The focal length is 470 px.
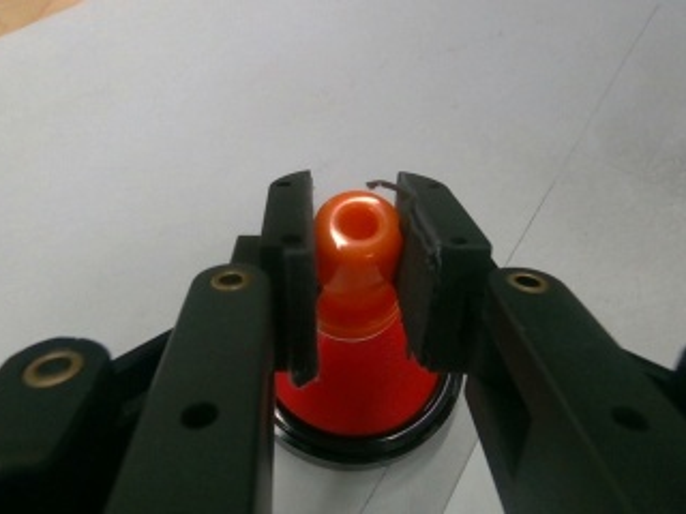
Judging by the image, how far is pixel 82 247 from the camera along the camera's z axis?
17.1 centimetres

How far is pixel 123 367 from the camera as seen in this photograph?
2.63 inches

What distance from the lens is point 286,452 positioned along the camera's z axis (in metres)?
0.133

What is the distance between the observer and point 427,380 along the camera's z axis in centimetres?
13.7

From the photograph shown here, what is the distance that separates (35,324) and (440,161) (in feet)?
0.566

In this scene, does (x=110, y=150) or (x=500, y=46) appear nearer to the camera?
(x=110, y=150)

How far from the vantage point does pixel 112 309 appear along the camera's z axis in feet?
0.511

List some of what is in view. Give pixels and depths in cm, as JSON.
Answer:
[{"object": "stamp", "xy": [356, 230], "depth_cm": 10.0}]

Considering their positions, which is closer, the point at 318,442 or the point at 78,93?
the point at 318,442

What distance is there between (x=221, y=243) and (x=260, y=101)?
91mm

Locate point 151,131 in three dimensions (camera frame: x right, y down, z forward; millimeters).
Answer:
(-89, -58, 212)

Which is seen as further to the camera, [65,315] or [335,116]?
[335,116]

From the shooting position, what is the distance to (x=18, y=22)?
293 mm

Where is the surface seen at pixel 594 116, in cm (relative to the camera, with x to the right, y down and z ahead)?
(12.8, -7.2, 24.2)

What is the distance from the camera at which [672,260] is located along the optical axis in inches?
7.37

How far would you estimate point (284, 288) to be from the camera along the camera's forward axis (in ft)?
0.252

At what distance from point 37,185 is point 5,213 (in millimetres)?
17

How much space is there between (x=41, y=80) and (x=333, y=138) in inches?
6.07
